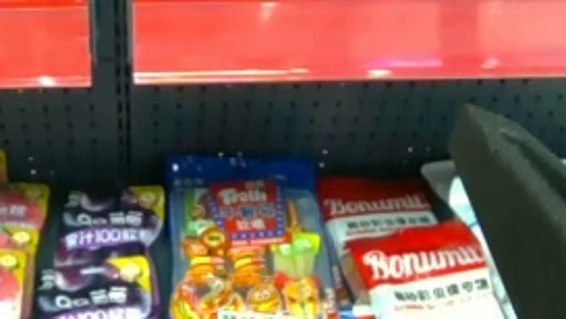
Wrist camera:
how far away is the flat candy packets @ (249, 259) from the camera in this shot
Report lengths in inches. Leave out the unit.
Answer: 26.1
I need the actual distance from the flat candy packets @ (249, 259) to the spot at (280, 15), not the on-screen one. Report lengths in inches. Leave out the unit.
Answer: 15.8
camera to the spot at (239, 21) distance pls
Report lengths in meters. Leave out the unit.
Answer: 0.293
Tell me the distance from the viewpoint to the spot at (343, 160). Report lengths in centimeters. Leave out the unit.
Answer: 81.8
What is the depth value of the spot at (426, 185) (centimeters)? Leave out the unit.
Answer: 80.4
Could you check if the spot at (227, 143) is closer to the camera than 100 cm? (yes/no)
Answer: yes
